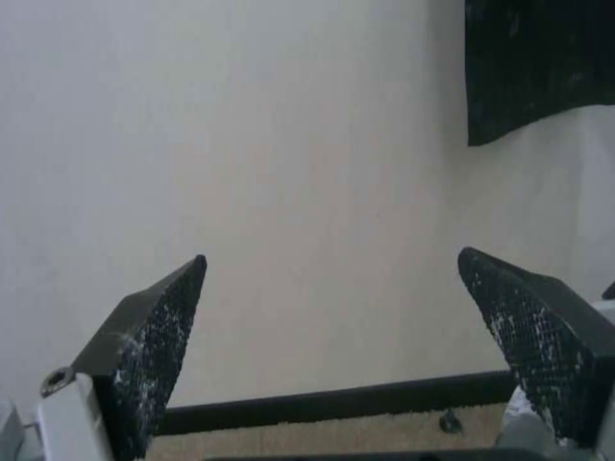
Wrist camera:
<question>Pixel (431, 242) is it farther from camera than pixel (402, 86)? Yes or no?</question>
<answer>Yes.</answer>
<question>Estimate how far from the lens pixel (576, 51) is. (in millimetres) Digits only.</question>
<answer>420</answer>
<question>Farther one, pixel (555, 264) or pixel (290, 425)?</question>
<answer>pixel (290, 425)</answer>
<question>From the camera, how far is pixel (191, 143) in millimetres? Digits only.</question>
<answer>538</answer>
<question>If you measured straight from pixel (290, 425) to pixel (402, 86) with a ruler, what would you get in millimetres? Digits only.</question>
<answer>551</answer>
